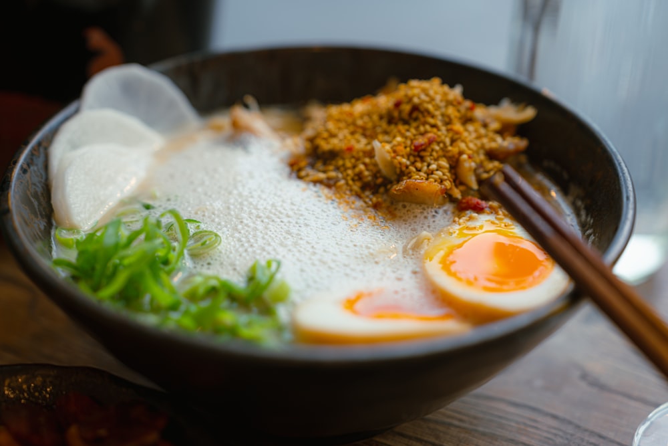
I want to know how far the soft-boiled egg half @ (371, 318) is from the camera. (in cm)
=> About 27.2 cm.
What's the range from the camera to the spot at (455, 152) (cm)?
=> About 33.4 cm.
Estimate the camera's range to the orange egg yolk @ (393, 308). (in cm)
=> About 28.3 cm.
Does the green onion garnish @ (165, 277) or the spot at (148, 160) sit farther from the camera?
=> The spot at (148, 160).
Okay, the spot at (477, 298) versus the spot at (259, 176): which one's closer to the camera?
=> The spot at (477, 298).
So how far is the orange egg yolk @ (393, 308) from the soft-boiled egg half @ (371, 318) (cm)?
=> About 1.3 cm.
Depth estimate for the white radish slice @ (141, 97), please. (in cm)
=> About 38.5 cm.
